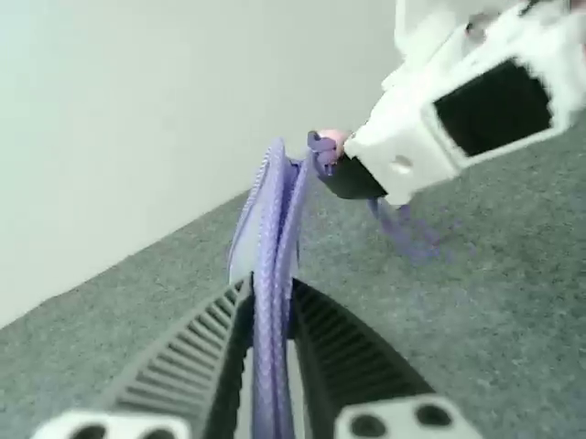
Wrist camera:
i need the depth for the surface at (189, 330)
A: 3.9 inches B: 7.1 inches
A
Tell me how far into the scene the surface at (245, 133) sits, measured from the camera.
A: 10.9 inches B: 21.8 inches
B
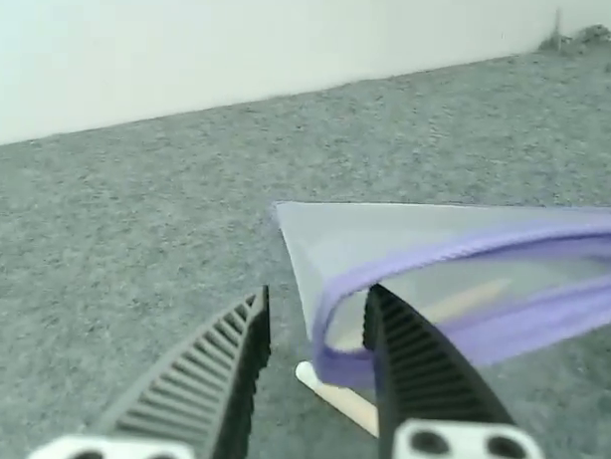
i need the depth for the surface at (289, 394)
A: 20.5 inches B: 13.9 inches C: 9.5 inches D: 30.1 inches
C
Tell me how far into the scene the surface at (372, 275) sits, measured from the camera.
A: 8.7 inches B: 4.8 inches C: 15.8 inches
B
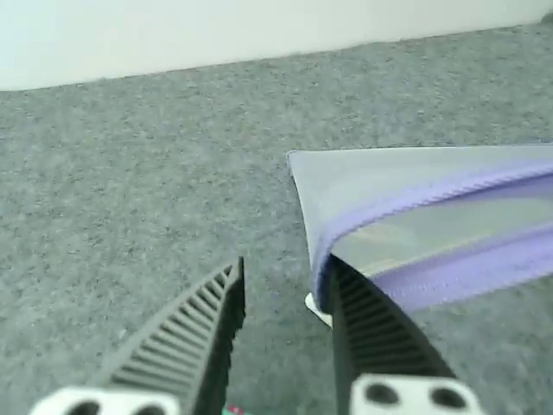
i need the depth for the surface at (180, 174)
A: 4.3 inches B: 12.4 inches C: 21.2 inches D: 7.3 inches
B
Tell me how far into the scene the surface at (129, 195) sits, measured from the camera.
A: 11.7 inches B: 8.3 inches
A
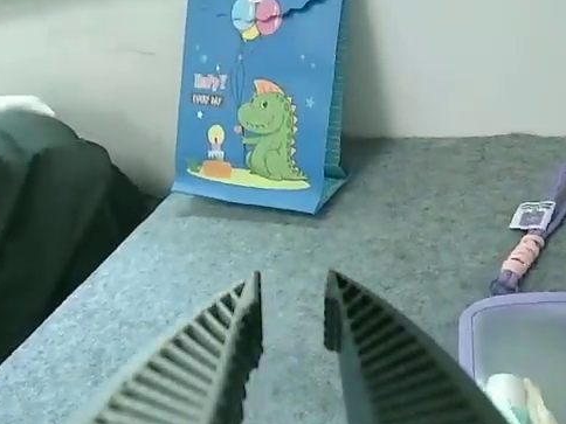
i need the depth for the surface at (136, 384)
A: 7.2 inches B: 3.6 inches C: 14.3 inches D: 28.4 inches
B
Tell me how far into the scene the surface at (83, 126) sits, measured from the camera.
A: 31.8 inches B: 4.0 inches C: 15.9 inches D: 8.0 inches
A
